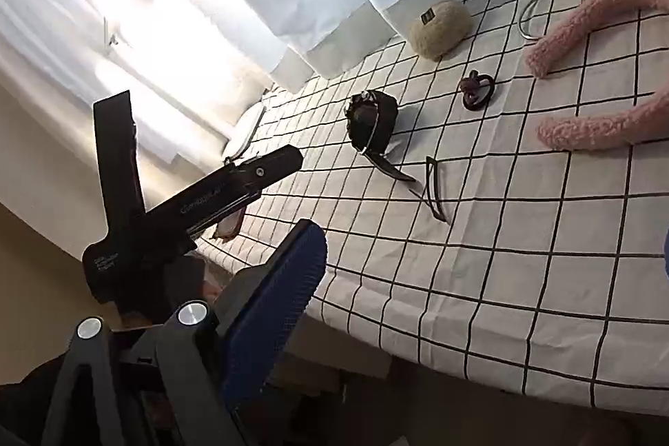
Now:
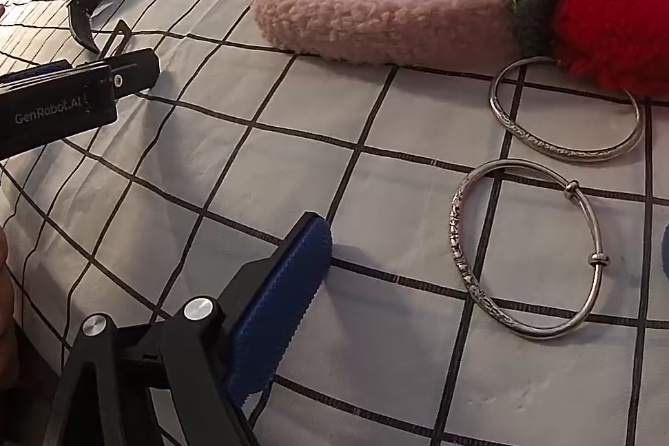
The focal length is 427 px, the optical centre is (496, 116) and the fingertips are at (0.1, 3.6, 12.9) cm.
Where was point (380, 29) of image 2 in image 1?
[618, 133]
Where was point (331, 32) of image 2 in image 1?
[591, 140]
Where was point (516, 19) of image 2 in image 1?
out of view
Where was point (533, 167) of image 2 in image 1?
out of view
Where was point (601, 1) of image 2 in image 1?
out of view
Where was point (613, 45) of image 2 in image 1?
out of view
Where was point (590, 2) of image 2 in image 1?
out of view
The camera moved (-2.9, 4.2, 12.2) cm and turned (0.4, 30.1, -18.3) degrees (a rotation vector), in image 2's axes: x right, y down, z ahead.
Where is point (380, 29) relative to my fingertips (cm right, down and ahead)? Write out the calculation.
In image 1: (618, 133)
Lens distortion: small
Without the rotation = (618, 133) rotated by (-0.4, -30.1, 18.3) degrees = (380, 137)
Parallax in y = 137 - 29 = 108 px
Pixels from centre = 137 - 116 = 21 px
Depth = (focal length * move down - pixels from centre * move ahead) / parallax = (427 * 4.2 - 21 * 12.2) / 108 = (1793.4 - 256.2) / 108 = 1537.2 / 108 = 14.2 cm
Right of the camera ≈ -4.0 cm
Down from the camera ≈ -3.0 cm
From the fingertips = (right, down, depth) - fingertips = (-4.0, -3.0, 14.2) - (0.1, 3.6, 12.9) = (-4.1, -6.6, 1.3) cm
Between the fingers? no
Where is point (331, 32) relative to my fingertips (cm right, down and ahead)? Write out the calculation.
In image 1: (591, 140)
Lens distortion: small
Without the rotation = (591, 140) rotated by (-0.4, -30.1, 18.3) degrees = (351, 136)
Parallax in y = 136 - 32 = 104 px
Pixels from centre = 136 - 116 = 20 px
Depth = (focal length * move down - pixels from centre * move ahead) / parallax = (427 * 4.2 - 20 * 12.2) / 104 = (1793.4 - 244) / 104 = 1549.4 / 104 = 14.9 cm
Right of the camera ≈ -6.2 cm
Down from the camera ≈ -3.1 cm
From the fingertips = (right, down, depth) - fingertips = (-6.2, -3.1, 14.9) - (0.1, 3.6, 12.9) = (-6.3, -6.7, 2.0) cm
Between the fingers? no
